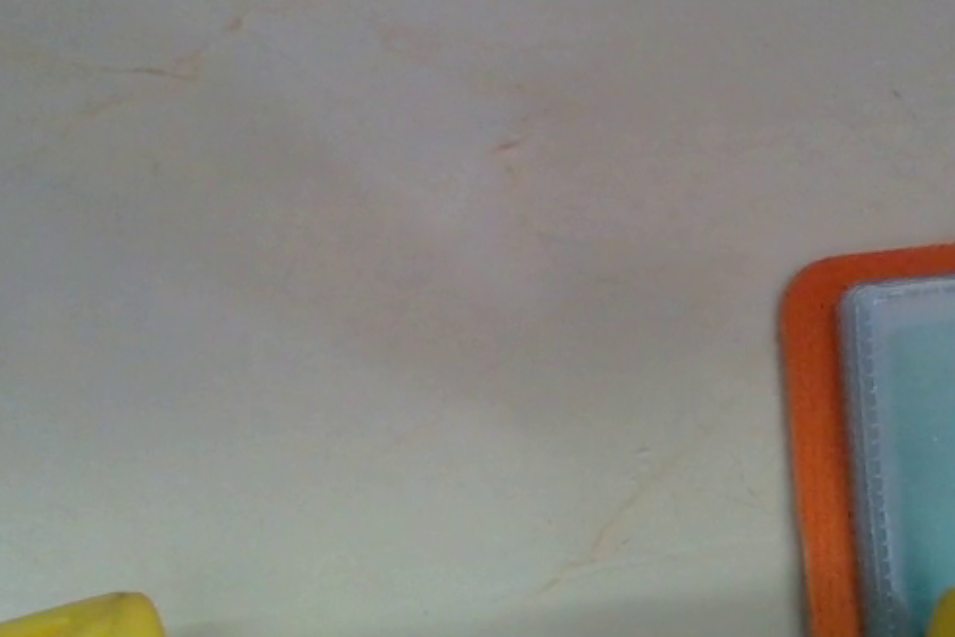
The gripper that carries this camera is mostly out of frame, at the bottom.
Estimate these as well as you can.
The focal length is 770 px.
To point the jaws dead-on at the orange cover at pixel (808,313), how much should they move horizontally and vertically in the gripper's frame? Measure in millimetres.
It needs 35mm right and 32mm up.
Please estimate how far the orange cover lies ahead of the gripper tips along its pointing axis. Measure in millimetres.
Still 24mm.
